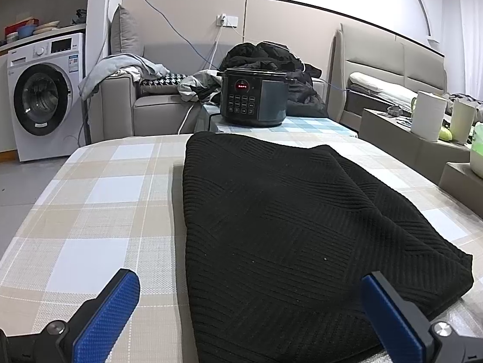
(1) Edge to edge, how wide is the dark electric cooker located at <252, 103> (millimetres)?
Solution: 297 millimetres
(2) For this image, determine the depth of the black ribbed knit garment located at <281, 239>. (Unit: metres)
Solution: 0.279 metres
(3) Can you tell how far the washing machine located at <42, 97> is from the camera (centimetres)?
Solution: 143.1 centimetres
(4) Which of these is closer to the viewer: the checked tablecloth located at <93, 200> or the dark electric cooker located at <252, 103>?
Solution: The checked tablecloth
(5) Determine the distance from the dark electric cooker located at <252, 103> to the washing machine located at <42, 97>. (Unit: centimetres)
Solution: 166.2 centimetres
